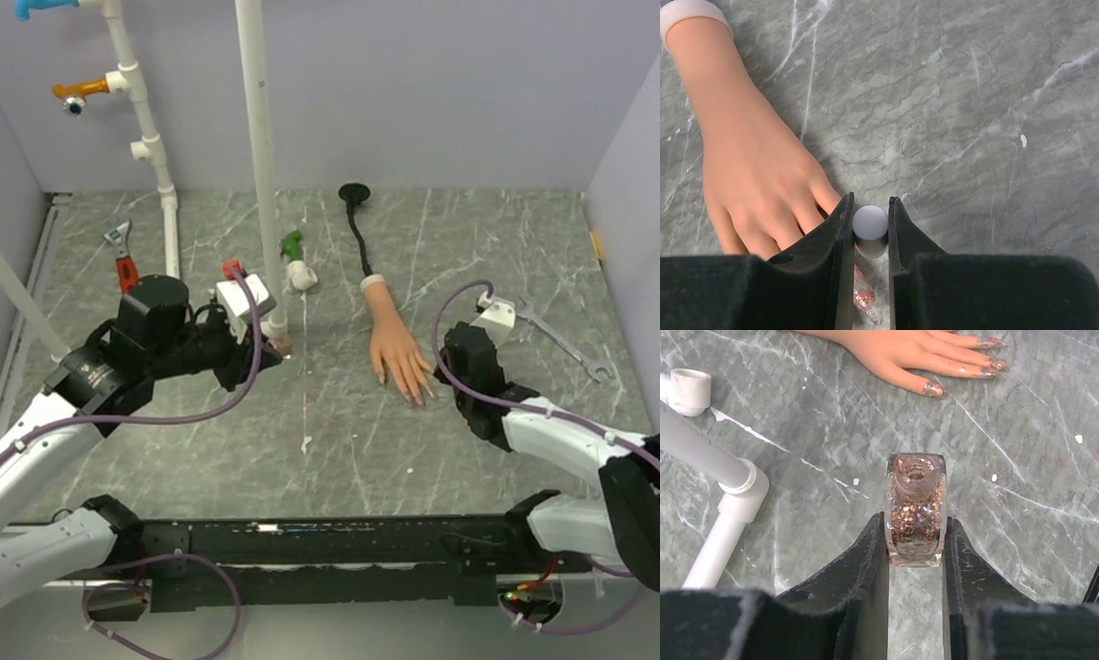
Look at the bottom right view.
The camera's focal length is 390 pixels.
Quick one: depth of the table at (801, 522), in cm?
The table at (801, 522) appears at a camera distance of 39.9 centimeters.

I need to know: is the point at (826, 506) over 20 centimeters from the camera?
Yep.

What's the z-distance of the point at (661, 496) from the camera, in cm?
The point at (661, 496) sits 41.8 centimeters from the camera.

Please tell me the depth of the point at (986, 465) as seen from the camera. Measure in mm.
Along the camera's viewing axis, the point at (986, 465) is 396 millimeters out.

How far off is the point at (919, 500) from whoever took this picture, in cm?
Measured from the camera, the point at (919, 500) is 12.4 centimeters away.

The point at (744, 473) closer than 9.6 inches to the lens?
Nope.

